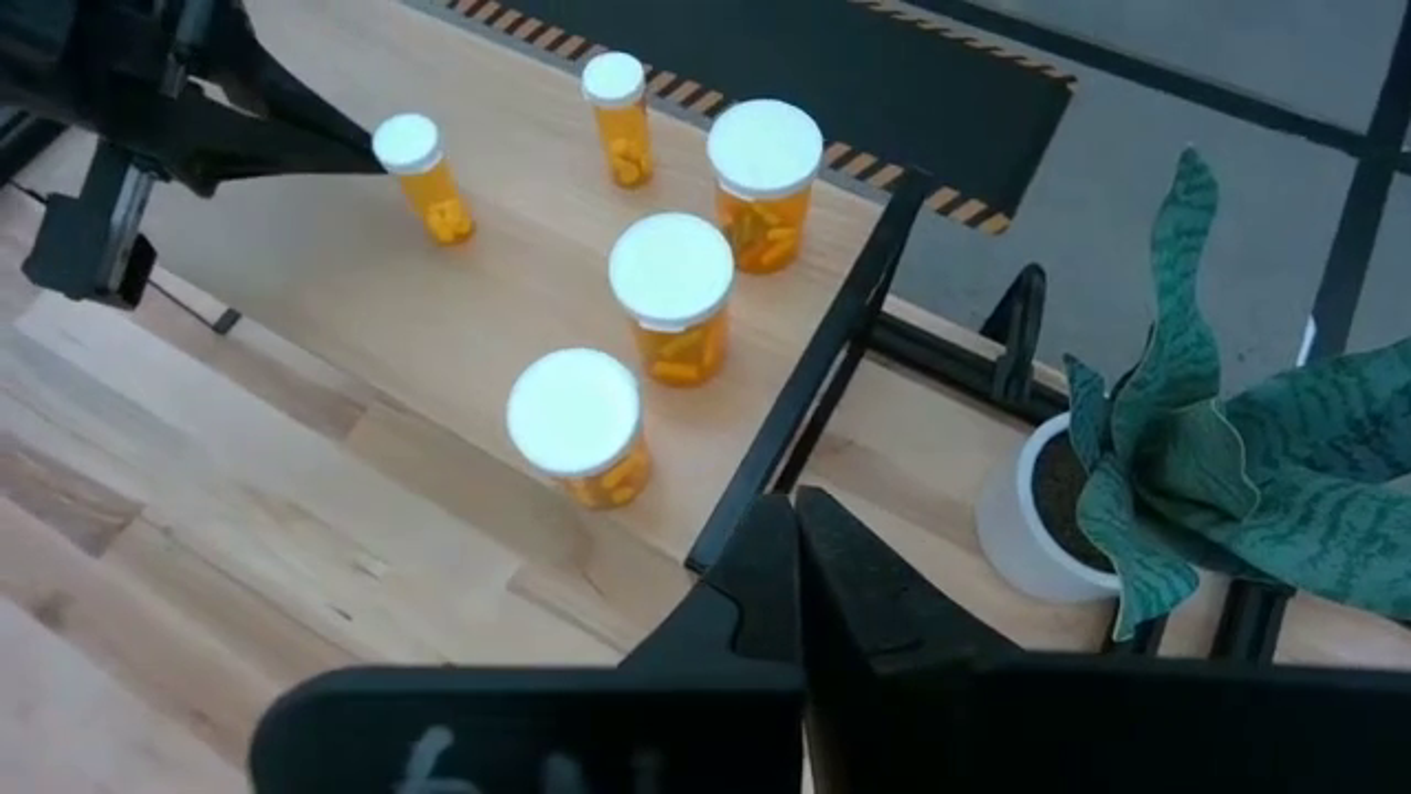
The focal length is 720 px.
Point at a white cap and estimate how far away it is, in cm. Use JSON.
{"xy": [766, 135], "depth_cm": 28.4}
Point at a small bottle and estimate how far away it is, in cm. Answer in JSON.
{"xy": [408, 153], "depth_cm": 28.9}
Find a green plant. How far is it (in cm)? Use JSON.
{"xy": [1202, 473], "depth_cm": 27.1}
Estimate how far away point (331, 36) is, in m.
0.41
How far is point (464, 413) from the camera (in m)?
0.31
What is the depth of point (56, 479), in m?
0.46
